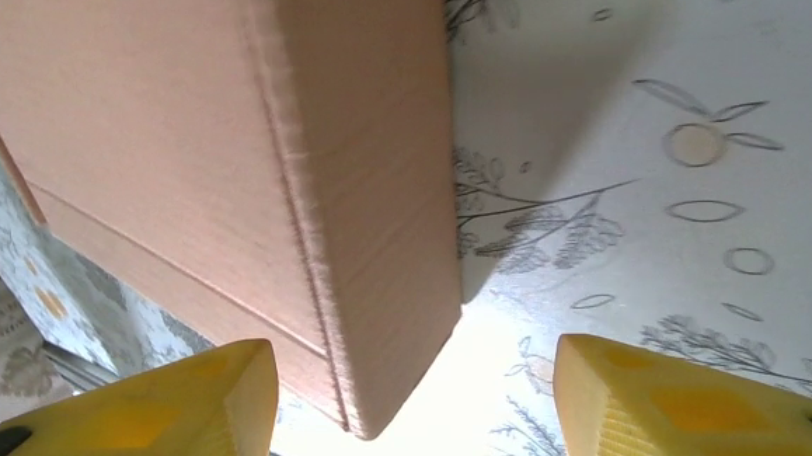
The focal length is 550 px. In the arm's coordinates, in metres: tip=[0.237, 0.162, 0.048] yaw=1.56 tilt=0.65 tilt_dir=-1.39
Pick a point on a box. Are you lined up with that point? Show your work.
Box: at (168, 100)
Spot straight below the gripper: (520, 242)
Gap right in the image ~ -0.048 m
Gap up in the image ~ 0.038 m
Image right, in the arm's axes = (cos(yaw), sin(yaw)) = (cos(1.56), sin(1.56)) = (0.011, 1.000)
Image up, in the arm's axes = (-sin(yaw), cos(yaw)) = (-1.000, 0.011)
Move = gap right * image right + gap up * image up = -0.048 * (0.011, 1.000) + 0.038 * (-1.000, 0.011) = (-0.039, -0.048) m
New position = tip + move = (0.237, 0.162) + (-0.039, -0.048) = (0.198, 0.114) m
Distance to move = sqrt((-0.039)**2 + (-0.048)**2) = 0.062 m
Lined up (within 0.02 m)? 0.062 >= 0.02, so no
